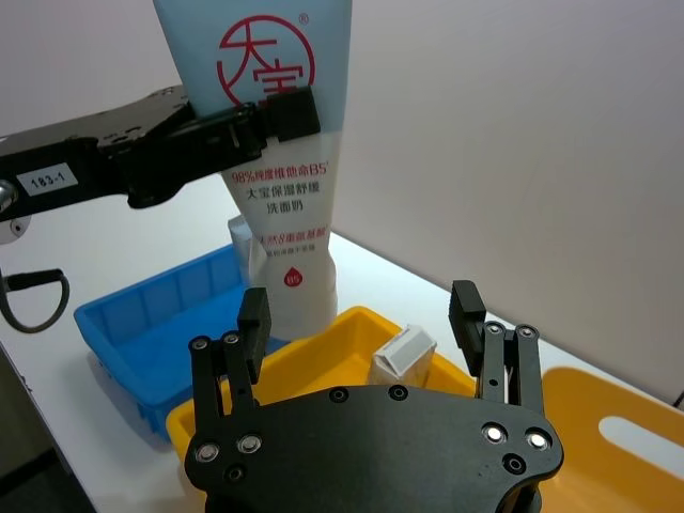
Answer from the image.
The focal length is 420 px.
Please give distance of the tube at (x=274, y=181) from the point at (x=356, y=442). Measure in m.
Around 0.123 metres, point to point.
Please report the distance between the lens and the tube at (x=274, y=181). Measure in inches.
Roughly 7.5 inches.
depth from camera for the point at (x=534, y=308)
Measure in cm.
Depth: 57.6 centimetres.
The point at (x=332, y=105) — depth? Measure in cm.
I'd estimate 17.0 centimetres.
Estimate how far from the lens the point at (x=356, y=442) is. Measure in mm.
Approximately 101 millimetres.
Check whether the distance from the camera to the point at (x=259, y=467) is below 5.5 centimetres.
no
